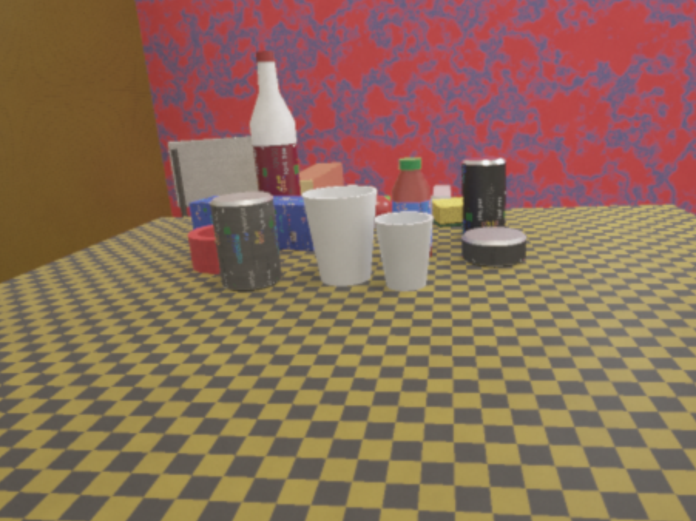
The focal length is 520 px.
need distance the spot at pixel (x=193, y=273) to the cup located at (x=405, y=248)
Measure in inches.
12.3 inches.

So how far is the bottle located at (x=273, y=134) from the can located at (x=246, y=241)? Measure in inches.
13.2 inches.

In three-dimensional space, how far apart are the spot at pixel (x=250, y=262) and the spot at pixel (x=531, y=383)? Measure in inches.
14.1 inches.

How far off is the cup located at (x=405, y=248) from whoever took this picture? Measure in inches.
22.7 inches.

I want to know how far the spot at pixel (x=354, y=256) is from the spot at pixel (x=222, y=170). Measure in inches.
77.6 inches.

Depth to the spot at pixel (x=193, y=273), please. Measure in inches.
28.5 inches.

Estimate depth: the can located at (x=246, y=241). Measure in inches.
24.2 inches.

